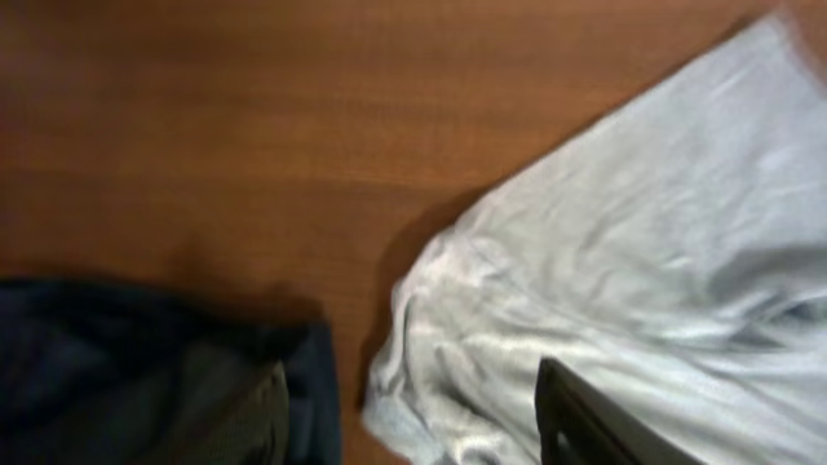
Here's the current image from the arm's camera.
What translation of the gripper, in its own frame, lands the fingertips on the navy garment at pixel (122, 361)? In the end effector's own frame, reaching the navy garment at pixel (122, 361) takes a move of 0.16 m to the left, 0.09 m down and 0.11 m forward.
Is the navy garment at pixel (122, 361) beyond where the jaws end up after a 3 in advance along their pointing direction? yes
